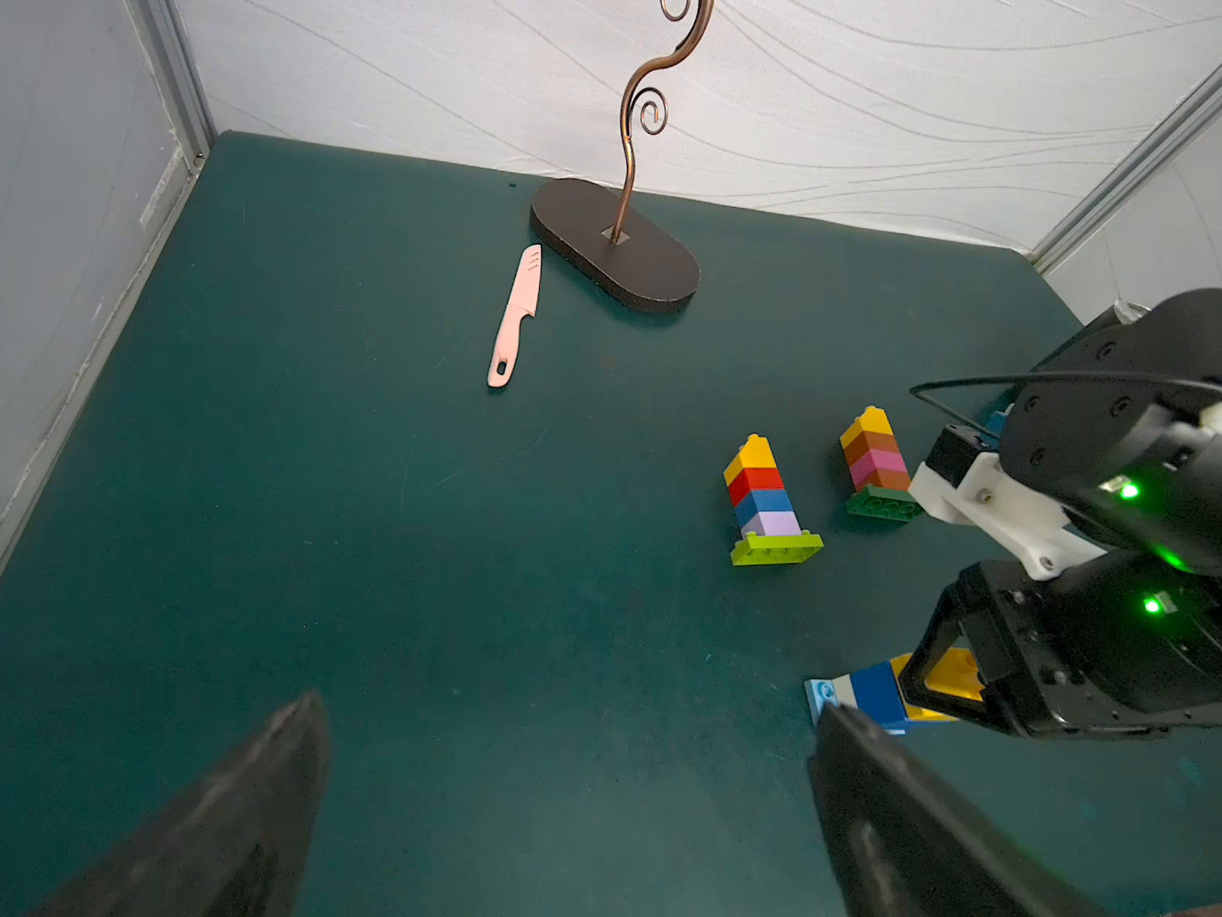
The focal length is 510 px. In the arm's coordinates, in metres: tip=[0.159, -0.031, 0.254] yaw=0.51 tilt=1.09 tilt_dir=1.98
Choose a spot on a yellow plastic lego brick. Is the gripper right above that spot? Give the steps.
Yellow plastic lego brick: pixel (754, 456)
Spot straight below the gripper: (490, 800)
Error right in the picture ≈ 0.199 m
Error up in the picture ≈ 0.225 m
Picture right, in the arm's axes = (cos(yaw), sin(yaw)) = (cos(0.51), sin(0.51)) = (0.873, 0.488)
Picture up, in the arm's axes = (-sin(yaw), cos(yaw)) = (-0.488, 0.873)
Move = error right × picture right + error up × picture up = 0.199 × (0.873, 0.488) + 0.225 × (-0.488, 0.873) = (0.064, 0.294) m
Goal = tip + move = (0.159, -0.031) + (0.064, 0.294) = (0.223, 0.263) m
Distance to move = √(0.064² + 0.294²) = 0.301 m
Lined up (within 0.02 m)? 0.301 ≥ 0.02, so no
